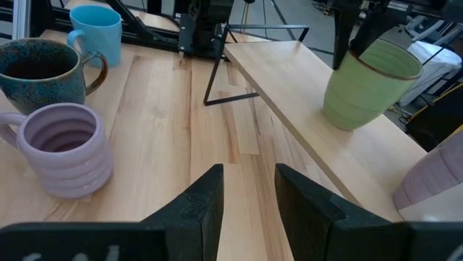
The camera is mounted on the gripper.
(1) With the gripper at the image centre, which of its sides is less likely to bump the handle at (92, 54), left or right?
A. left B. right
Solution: B
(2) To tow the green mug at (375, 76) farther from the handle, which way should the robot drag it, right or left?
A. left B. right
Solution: B
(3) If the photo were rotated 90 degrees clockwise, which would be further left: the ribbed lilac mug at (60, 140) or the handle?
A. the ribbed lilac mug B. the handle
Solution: A
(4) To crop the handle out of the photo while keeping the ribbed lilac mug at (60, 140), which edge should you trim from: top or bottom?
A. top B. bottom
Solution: A
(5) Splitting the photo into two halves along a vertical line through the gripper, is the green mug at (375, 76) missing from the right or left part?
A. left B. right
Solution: A
